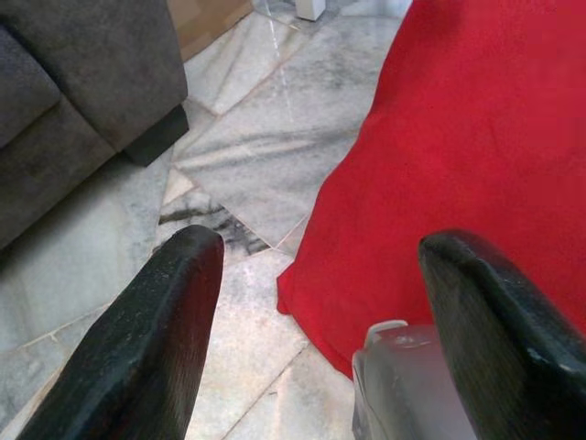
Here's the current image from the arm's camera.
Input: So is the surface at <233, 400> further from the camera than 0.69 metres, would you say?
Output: No
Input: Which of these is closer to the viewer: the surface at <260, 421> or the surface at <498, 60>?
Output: That's the surface at <498, 60>.
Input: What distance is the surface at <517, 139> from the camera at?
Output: It's roughly 0.246 metres from the lens.
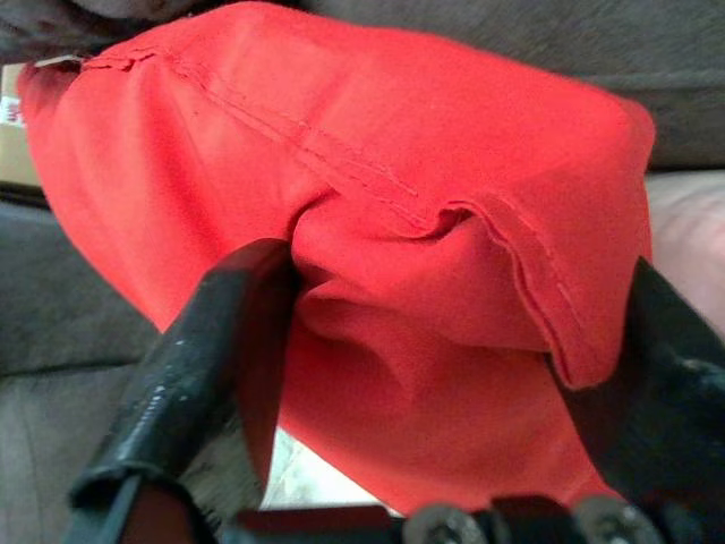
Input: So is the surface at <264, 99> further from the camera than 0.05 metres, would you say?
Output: Yes
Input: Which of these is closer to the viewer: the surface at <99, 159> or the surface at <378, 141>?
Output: That's the surface at <378, 141>.
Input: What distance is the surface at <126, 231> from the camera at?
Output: It's roughly 0.122 metres from the lens.
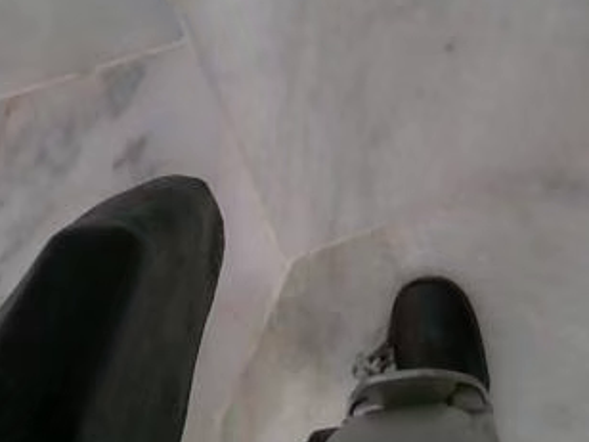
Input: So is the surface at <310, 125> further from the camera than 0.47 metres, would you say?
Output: Yes
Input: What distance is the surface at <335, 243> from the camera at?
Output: It's roughly 0.658 metres from the lens.
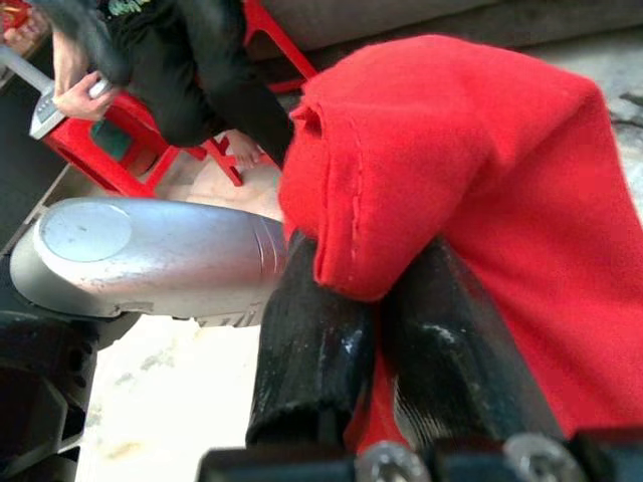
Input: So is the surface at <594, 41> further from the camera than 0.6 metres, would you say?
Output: Yes
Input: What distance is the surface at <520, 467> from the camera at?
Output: It's roughly 0.050 metres from the lens.
